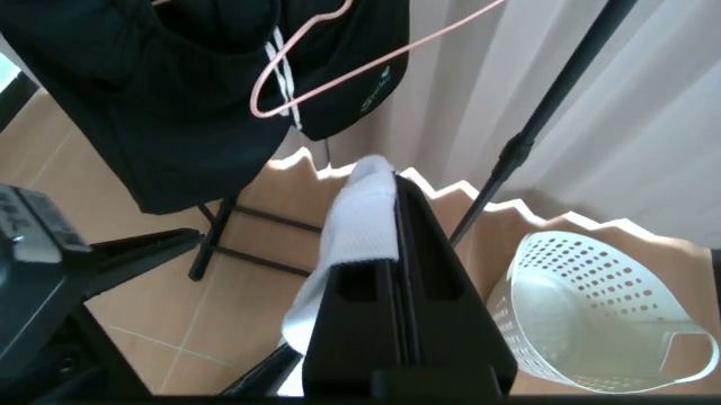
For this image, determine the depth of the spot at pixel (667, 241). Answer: 51.7 inches
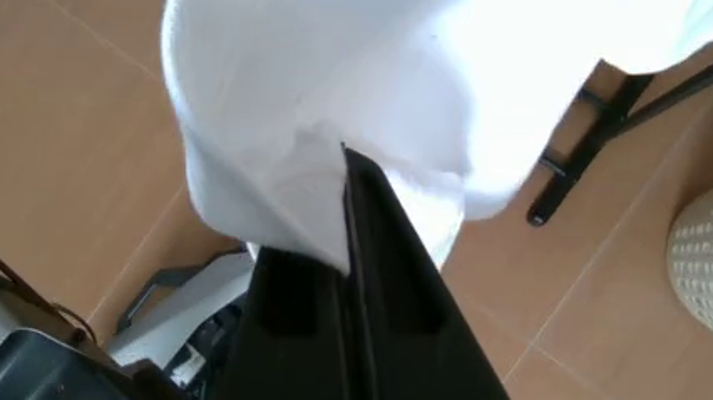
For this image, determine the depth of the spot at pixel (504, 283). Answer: 48.3 inches
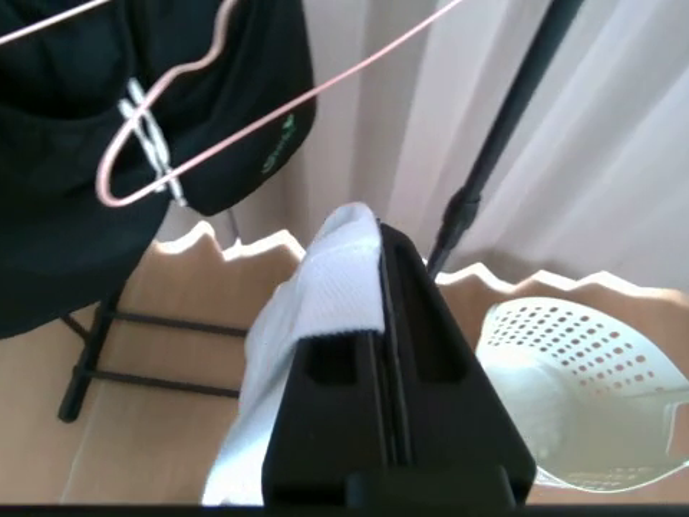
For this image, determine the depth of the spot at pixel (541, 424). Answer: 48.0 inches
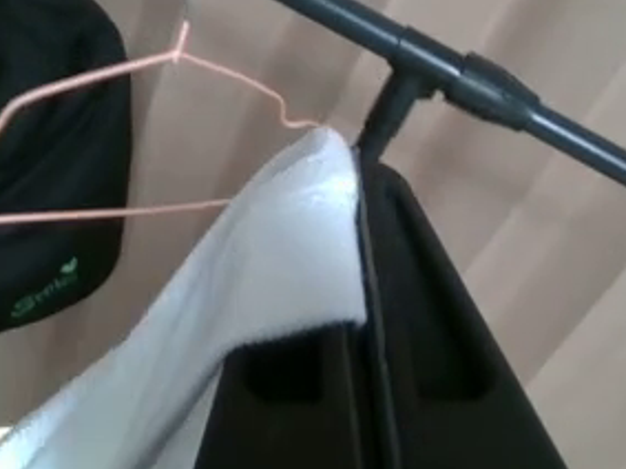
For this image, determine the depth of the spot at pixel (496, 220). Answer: 35.7 inches
